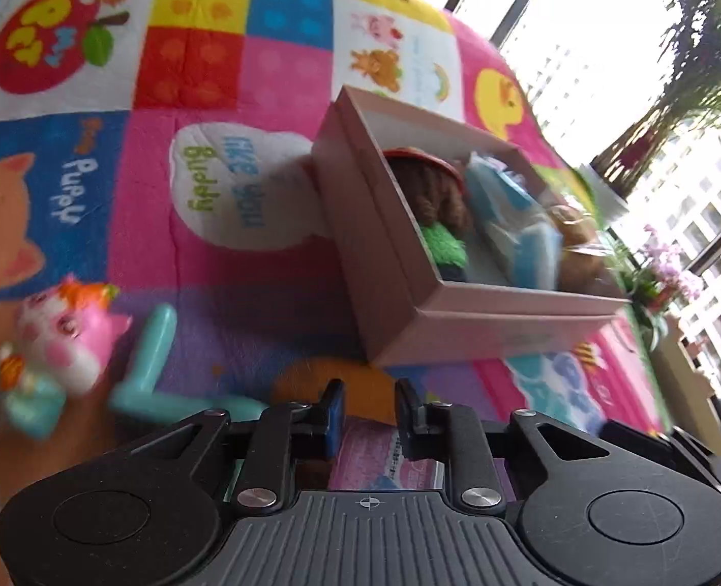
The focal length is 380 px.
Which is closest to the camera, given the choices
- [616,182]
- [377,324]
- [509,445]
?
[509,445]

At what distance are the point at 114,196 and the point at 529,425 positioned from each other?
239 mm

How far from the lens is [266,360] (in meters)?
0.174

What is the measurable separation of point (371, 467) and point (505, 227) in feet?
0.614

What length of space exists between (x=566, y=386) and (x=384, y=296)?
17.2cm

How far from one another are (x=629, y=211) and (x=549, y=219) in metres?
1.500

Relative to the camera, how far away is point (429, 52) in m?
0.422

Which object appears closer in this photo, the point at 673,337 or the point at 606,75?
the point at 673,337

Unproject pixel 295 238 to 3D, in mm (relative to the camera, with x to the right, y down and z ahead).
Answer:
(-40, -34, 232)

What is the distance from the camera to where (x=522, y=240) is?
8.95 inches

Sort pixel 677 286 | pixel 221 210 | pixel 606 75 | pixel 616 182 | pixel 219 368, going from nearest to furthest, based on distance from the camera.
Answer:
pixel 219 368 < pixel 221 210 < pixel 677 286 < pixel 616 182 < pixel 606 75

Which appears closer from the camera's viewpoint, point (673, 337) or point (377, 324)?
point (377, 324)

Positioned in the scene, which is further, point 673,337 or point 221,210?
point 673,337

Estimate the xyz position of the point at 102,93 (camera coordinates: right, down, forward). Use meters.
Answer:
(-0.221, -0.170, 0.236)

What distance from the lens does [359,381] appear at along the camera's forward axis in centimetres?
18.7

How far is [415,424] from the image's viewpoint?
10.2 centimetres

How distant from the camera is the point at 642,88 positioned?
147.4 cm

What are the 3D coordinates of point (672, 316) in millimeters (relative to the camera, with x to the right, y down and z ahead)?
(1328, 98, 1213)

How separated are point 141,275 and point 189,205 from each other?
0.062 metres

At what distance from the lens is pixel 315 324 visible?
0.198m

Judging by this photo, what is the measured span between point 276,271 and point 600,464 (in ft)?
0.603

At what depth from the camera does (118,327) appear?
0.130 m

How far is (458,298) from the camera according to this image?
0.160 meters
